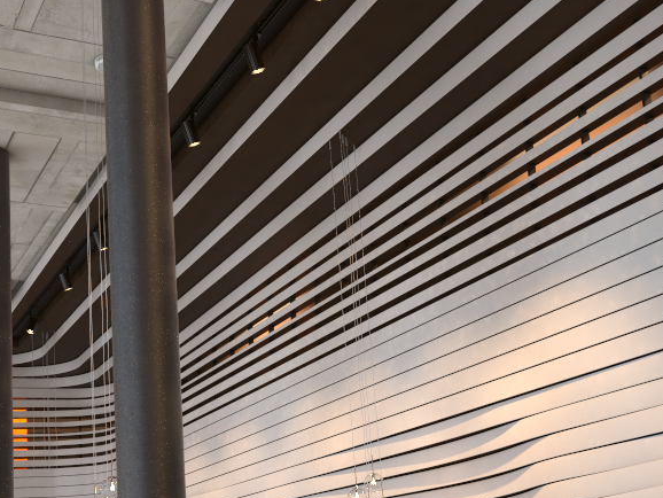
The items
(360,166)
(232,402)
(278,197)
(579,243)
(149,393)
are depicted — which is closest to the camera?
(149,393)

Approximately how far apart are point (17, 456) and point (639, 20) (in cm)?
1304

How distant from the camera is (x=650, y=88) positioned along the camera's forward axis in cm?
738

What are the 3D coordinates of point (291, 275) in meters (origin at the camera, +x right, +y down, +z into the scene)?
(-0.46, 0.31, 11.81)

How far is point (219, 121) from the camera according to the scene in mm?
9954

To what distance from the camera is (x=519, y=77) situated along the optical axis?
330 inches

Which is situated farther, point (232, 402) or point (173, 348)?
point (232, 402)

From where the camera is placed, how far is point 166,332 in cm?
552

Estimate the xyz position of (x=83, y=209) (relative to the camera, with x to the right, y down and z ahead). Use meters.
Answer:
(-2.87, -0.47, 11.71)

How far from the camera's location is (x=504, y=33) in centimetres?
812

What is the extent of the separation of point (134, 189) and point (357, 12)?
3182 millimetres

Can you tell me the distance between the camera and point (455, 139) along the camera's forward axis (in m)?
9.13

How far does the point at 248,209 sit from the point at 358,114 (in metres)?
2.35

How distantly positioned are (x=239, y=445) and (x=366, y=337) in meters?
3.19

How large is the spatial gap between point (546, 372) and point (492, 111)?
2.26 m

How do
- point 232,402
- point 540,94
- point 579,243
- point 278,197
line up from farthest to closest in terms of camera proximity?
point 232,402, point 278,197, point 540,94, point 579,243

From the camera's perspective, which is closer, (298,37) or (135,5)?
(135,5)

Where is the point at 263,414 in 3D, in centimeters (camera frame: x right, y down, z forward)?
(-80, 196, 1193)

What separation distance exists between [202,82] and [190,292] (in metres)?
4.79

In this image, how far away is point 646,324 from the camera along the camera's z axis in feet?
22.9

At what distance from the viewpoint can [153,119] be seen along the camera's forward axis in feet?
19.4

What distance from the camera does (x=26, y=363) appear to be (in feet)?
56.8

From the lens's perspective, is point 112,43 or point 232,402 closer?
point 112,43
